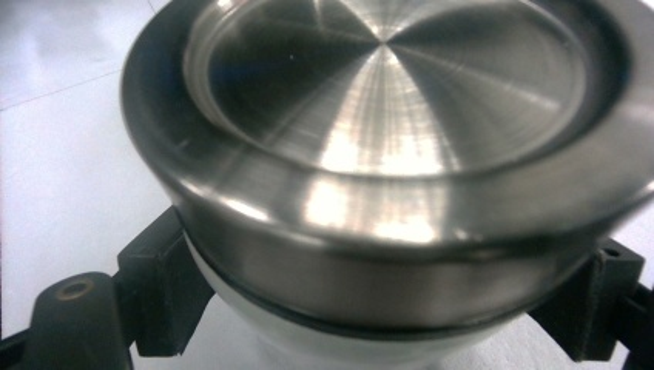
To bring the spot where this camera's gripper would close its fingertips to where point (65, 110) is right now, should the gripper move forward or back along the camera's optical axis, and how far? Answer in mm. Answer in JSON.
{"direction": "forward", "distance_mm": 79}

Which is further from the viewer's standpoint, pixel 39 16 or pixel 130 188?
pixel 39 16

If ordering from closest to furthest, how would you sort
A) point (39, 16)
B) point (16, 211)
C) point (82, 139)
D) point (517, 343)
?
point (517, 343) → point (16, 211) → point (82, 139) → point (39, 16)

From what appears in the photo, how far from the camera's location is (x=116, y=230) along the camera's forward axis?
0.15m

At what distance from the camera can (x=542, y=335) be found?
0.399ft

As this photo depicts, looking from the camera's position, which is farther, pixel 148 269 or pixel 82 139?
pixel 82 139

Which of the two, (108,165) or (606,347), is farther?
(108,165)

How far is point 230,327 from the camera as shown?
0.12 m

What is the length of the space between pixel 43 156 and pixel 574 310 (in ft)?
0.75

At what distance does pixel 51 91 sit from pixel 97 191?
91mm

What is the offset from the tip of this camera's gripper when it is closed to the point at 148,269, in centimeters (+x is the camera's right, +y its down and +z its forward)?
(-4.3, 1.0, -4.8)

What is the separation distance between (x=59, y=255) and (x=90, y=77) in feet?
0.40

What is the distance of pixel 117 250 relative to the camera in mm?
143

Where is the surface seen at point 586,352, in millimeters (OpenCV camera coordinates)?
(55, 36, 71)

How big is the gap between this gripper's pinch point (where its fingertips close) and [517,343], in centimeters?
7.9

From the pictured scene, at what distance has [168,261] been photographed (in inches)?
2.65

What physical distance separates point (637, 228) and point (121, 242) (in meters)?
0.23

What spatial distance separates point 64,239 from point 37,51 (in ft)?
0.52

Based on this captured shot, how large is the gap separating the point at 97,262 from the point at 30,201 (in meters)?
0.05

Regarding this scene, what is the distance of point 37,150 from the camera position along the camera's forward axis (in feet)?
0.57

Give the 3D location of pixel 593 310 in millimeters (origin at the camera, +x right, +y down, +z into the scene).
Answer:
(54, 25, 67)

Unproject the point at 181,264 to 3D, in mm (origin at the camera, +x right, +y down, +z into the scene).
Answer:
(-31, 17, 71)

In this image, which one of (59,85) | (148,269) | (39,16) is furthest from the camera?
(39,16)

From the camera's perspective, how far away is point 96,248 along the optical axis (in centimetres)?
14.4

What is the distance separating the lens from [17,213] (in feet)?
0.51

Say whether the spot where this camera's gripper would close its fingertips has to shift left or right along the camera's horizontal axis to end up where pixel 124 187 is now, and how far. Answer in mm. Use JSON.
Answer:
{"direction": "left", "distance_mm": 107}

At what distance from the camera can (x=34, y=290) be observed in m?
0.13
